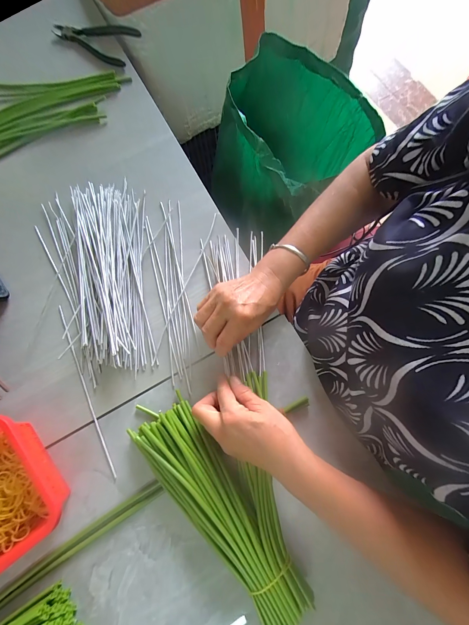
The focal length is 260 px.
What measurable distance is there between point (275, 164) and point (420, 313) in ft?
1.424

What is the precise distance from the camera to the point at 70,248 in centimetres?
39.8

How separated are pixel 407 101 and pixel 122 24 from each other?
1.612 metres

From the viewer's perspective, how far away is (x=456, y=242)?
0.663 feet

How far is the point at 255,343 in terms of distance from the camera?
379 mm

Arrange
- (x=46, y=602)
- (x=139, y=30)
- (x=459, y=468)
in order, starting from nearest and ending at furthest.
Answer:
1. (x=459, y=468)
2. (x=46, y=602)
3. (x=139, y=30)

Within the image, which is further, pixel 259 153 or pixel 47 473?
pixel 259 153

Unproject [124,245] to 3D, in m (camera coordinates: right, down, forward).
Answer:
(-0.167, -0.102, 0.394)

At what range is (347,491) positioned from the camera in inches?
10.22

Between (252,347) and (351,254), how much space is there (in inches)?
9.13

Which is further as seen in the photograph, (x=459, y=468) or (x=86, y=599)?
(x=86, y=599)

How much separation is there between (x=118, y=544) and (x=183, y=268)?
14.75 inches

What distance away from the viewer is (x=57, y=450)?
356mm

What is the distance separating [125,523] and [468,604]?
358mm

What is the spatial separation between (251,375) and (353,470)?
17.6 cm

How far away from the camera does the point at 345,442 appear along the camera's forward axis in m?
0.352

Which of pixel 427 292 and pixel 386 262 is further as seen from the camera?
pixel 386 262

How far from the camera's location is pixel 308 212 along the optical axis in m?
0.368

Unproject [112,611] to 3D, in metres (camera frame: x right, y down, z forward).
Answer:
(-0.149, 0.365, 0.317)

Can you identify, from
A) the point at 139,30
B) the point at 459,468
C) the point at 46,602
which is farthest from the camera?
the point at 139,30

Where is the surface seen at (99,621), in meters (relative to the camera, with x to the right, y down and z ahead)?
(-0.163, 0.374, 0.315)

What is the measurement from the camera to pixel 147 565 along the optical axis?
32.3cm

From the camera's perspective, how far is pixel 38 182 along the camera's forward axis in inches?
16.59
